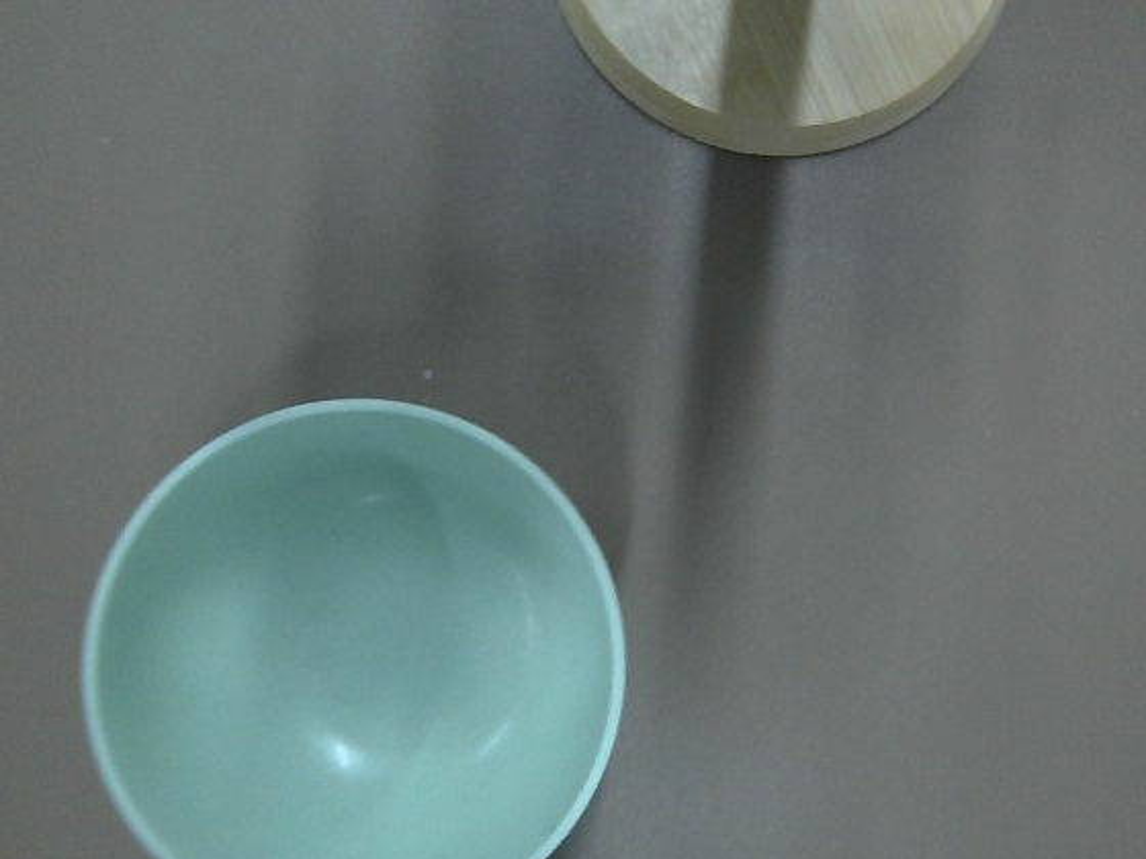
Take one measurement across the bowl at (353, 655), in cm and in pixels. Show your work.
True span ≈ 13.4 cm
Edges: (84, 669), (623, 669)
Apparent span = 623 − 84 = 539 px
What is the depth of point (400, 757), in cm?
29.2
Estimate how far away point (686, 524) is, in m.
0.298
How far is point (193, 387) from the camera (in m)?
0.295
